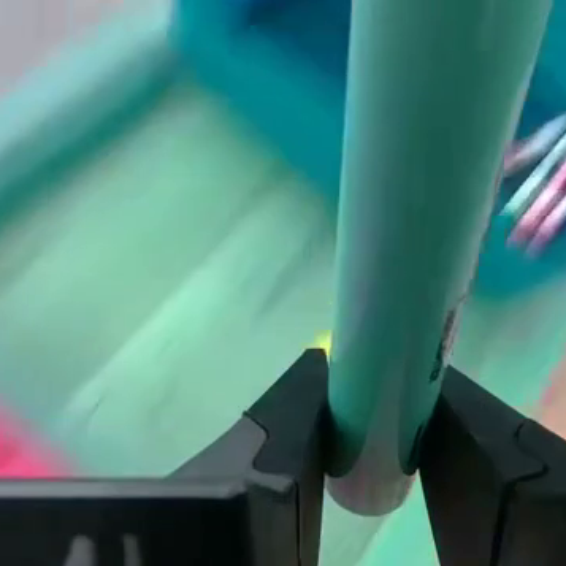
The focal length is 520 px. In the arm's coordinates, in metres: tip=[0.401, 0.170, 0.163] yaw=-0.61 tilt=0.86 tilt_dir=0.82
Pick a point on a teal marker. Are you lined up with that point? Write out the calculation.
Teal marker: pixel (430, 189)
Where the gripper would land, going straight down: (377, 379)
Error right in the picture ≈ -0.009 m, after correcting for the viewing angle (in raw pixels, the point is right of the landing spot)
Error up in the picture ≈ 0.000 m
Picture right, in the arm's axes = (cos(yaw), sin(yaw)) = (cos(-0.61), sin(-0.61)) = (0.820, -0.573)
Picture up, in the arm's axes = (-sin(yaw), cos(yaw)) = (0.573, 0.820)
Move = error right × picture right + error up × picture up = -0.009 × (0.820, -0.573) + 0.000 × (0.573, 0.820) = (-0.007, 0.005) m
Goal = tip + move = (0.401, 0.170) + (-0.007, 0.005) = (0.394, 0.175) m
Distance to move = √((-0.007)² + 0.005²) = 0.009 m
Lined up (within 0.02 m)? 0.009 < 0.02, so yes
